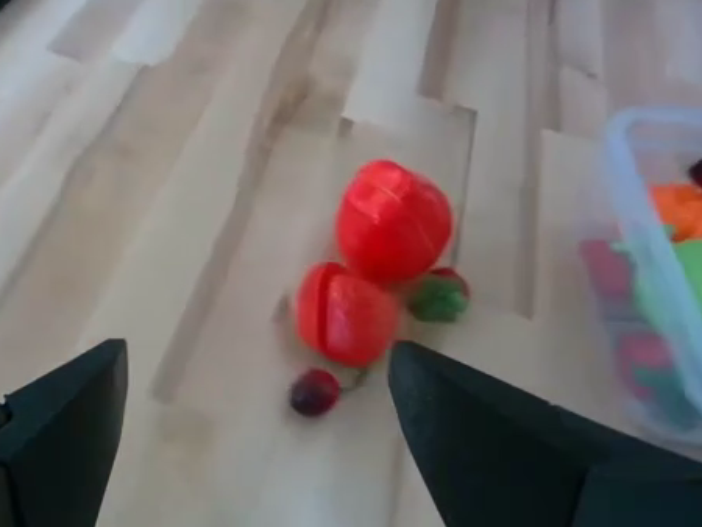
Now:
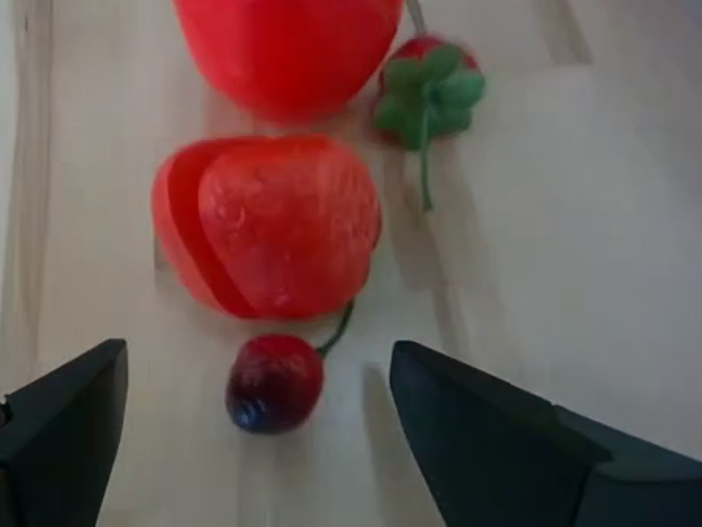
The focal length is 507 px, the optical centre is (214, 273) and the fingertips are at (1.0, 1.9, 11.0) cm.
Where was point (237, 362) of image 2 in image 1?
[297, 378]
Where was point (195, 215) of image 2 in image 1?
[326, 296]
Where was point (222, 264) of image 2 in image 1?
[326, 321]
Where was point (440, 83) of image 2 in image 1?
[448, 294]
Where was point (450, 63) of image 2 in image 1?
[456, 287]
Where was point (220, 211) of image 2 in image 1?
[338, 299]
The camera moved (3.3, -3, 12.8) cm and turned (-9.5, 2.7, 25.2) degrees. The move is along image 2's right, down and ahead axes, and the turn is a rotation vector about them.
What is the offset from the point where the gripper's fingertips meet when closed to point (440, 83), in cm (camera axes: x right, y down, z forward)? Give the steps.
Match in image 1: (448, 294)
Lens distortion: small
With the camera's turn undone = (448, 294) rotated by (9.5, -2.7, -25.2) degrees = (394, 115)
Disparity in x = 394 - 440 = -46 px
Pixels from centre = 394 - 214 = 180 px
Depth = (focal length · move right - pixels from centre · move ahead) / disparity = (507 · 3.3 - 180 · 12.8) / (-46) = (1673.1 - 2304) / (-46) = -630.9 / (-46) = 13.7 cm
Right of the camera = (x - centre x) · depth / focal length = (440 - 214) · 13.7 / 507 = 6.1 cm
Down from the camera = (y - centre y) · depth / focal length = (83 - 273) · 13.7 / 507 = -5.1 cm
Offset = (right, down, depth) - fingertips = (6.1, -5.1, 13.7) - (1.0, 1.9, 11.0) = (5.1, -7.0, 2.7) cm
Between the fingers? no
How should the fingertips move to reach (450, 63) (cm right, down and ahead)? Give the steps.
Match in image 1: (456, 287)
Lens distortion: small
With the camera's turn undone = (456, 287) rotated by (9.5, -2.7, -25.2) degrees = (398, 105)
Disparity in x = 398 - 450 = -52 px
Pixels from centre = 398 - 214 = 184 px
Depth = (focal length · move right - pixels from centre · move ahead) / disparity = (507 · 3.3 - 184 · 12.8) / (-52) = (1673.1 - 2355.2) / (-52) = -682.1 / (-52) = 13.1 cm
Right of the camera = (x - centre x) · depth / focal length = (450 - 214) · 13.1 / 507 = 6.1 cm
Down from the camera = (y - centre y) · depth / focal length = (63 - 273) · 13.1 / 507 = -5.4 cm
Offset = (right, down, depth) - fingertips = (6.1, -5.4, 13.1) - (1.0, 1.9, 11.0) = (5.1, -7.3, 2.1) cm
Between the fingers? no
